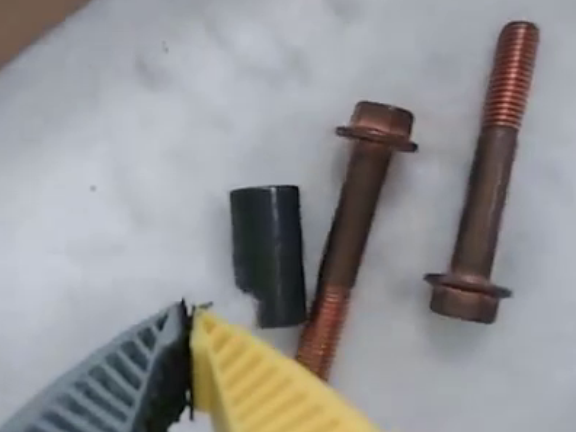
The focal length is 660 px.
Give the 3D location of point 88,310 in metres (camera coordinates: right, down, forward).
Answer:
(-0.055, 0.026, 0.176)

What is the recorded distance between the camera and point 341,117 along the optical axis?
0.176 metres

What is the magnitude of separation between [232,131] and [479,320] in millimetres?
78

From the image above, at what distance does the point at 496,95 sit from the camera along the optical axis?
0.553ft

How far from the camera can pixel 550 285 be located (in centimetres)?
17.2

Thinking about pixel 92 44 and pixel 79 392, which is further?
pixel 92 44

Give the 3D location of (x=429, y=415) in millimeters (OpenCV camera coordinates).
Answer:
(36, 51, 172)

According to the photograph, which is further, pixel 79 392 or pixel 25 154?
pixel 25 154

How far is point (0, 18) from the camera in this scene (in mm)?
149

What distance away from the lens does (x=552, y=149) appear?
0.570 feet

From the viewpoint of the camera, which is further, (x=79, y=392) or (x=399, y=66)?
(x=399, y=66)

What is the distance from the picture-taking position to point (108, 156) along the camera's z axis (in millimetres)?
178

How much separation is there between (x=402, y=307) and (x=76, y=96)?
10.5 cm

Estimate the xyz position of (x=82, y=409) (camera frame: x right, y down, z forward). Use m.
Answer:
(-0.030, 0.028, 0.093)

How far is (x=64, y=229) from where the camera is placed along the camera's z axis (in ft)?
0.581

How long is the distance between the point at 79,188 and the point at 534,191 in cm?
12.0

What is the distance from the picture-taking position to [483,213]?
0.547 feet

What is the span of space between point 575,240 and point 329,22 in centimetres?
8.4

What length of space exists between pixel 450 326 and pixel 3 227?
4.85 inches

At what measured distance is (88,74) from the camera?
179 mm

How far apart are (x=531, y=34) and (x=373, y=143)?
0.047 m
